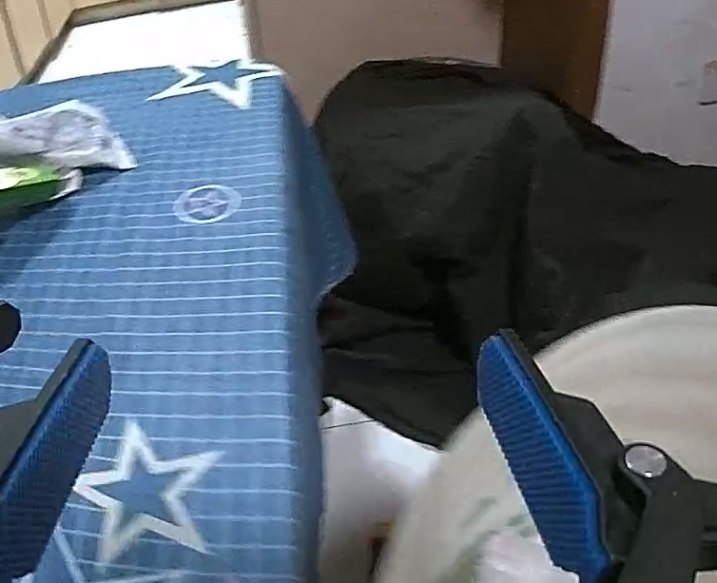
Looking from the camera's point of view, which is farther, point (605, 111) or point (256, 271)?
point (605, 111)

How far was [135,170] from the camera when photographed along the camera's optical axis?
40.2cm

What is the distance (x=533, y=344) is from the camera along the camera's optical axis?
0.755m

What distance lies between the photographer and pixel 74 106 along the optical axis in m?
0.385

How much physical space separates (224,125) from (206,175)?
0.071 m

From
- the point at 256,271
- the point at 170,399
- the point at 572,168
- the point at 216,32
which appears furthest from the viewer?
the point at 216,32

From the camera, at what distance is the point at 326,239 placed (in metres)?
0.614

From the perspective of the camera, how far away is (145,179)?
39.2 centimetres

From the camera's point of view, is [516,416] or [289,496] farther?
[289,496]

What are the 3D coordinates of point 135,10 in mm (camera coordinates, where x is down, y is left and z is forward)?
(-1223, 979, 2219)

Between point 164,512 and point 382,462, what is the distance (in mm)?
570

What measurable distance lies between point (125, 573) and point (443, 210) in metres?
0.634

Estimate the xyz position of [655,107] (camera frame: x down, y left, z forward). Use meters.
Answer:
(-0.317, -0.566, 0.951)

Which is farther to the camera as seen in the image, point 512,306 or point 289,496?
point 512,306

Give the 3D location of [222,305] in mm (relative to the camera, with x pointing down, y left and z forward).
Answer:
(8, 72, 307)

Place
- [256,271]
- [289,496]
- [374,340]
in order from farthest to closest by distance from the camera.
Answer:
[374,340] > [256,271] > [289,496]

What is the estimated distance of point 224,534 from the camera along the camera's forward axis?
22.0cm

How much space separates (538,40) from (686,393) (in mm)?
895

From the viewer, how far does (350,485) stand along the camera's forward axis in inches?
29.19

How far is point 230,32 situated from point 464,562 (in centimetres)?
209.6

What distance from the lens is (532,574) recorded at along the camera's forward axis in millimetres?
256

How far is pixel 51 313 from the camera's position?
301 mm

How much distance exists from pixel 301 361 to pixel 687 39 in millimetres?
972
